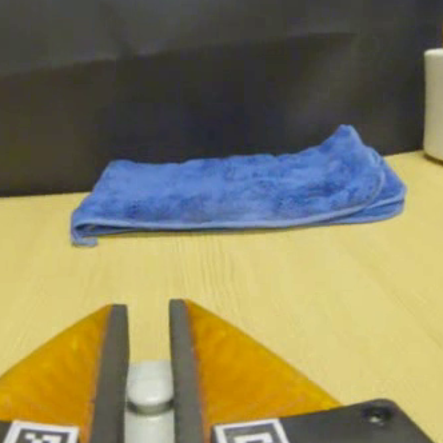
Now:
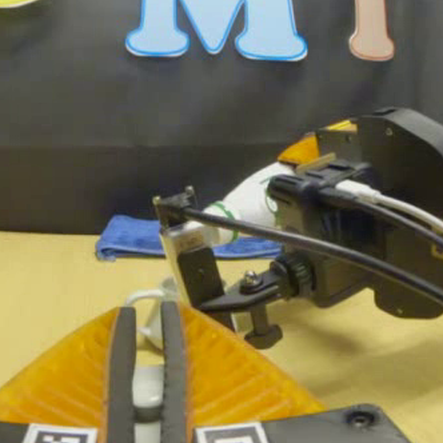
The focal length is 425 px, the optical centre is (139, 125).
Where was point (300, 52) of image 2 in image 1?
out of view
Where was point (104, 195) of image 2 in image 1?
[96, 132]
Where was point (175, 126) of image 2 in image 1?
[178, 26]
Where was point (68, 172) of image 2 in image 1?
[33, 112]
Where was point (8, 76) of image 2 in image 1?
out of view
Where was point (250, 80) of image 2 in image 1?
out of view
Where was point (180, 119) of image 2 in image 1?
[185, 15]
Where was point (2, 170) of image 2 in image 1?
out of view
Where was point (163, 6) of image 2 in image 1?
out of view
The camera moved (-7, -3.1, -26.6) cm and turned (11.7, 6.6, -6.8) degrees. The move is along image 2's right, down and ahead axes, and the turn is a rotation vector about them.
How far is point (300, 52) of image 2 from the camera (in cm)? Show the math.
Match in image 1: out of view, so can't triangulate
Depth by eye ≈ 83.0 cm
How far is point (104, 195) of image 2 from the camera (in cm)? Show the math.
Match in image 1: (96, 132)
Lens distortion: too large to triangulate
Depth by eye ≈ 79.6 cm
